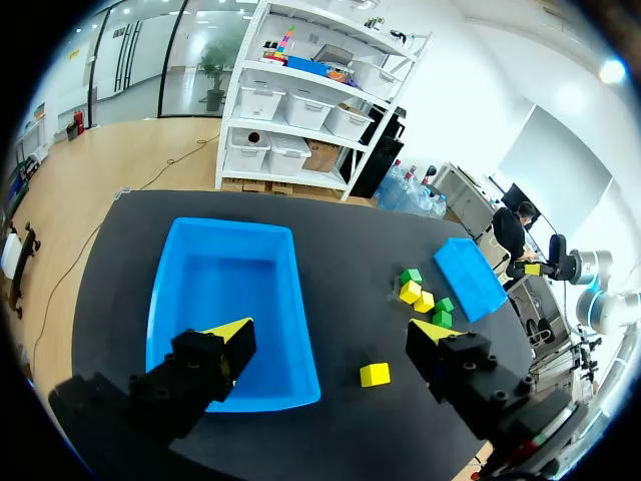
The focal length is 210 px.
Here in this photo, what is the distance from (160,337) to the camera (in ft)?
0.496

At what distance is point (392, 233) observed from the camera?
1.725ft

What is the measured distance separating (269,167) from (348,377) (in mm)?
1526

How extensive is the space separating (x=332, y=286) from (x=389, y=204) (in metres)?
1.806

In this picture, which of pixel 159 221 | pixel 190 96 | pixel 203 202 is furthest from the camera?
pixel 190 96

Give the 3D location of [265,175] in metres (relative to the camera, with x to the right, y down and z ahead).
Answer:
(-0.483, -0.519, 1.475)

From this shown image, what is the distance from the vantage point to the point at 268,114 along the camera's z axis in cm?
116.2

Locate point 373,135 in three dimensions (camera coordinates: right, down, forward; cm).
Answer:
(34.5, -87.9, 151.4)

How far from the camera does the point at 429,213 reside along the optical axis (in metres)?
1.782

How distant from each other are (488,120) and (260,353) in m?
3.790

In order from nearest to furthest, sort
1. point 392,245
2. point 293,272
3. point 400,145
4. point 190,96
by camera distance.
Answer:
1. point 293,272
2. point 392,245
3. point 400,145
4. point 190,96

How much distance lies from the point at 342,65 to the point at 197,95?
6.967 feet

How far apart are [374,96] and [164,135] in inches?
85.27

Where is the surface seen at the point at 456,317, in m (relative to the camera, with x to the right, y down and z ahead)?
(0.299, 0.171, 0.416)

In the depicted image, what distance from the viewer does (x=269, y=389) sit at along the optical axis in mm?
204

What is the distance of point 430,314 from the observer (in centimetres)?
39.0

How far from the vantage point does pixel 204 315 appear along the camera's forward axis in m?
0.229

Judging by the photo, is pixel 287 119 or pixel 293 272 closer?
pixel 293 272

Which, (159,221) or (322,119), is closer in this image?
(159,221)

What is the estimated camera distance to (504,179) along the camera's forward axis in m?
2.806

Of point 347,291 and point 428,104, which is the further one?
point 428,104

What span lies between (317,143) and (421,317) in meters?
1.527

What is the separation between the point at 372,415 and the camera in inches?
8.63
